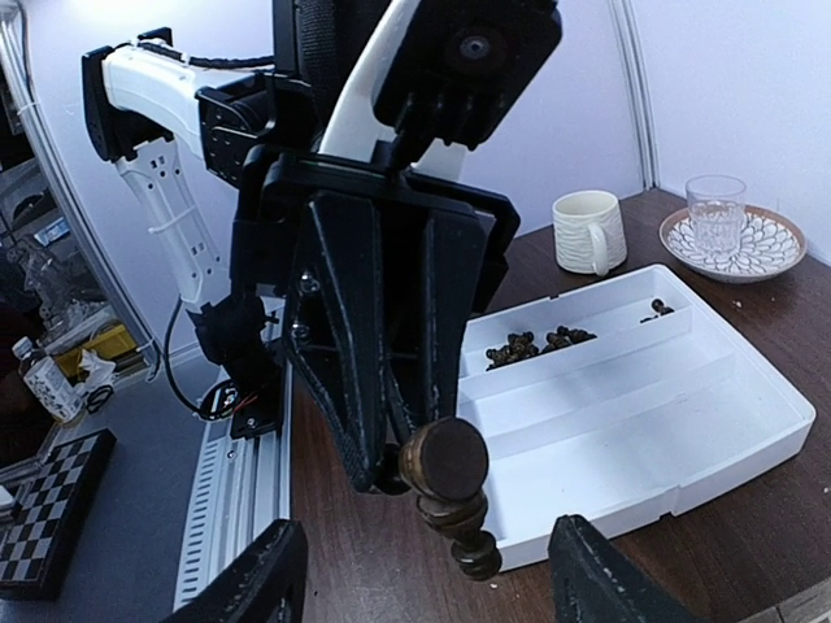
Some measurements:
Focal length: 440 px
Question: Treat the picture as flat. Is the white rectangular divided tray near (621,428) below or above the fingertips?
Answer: above

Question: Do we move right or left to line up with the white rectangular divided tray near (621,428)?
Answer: right

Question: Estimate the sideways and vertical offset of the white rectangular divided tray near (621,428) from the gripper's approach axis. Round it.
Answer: 7 inches to the right; 6 inches down

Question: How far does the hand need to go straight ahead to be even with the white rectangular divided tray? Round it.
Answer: approximately 8 inches

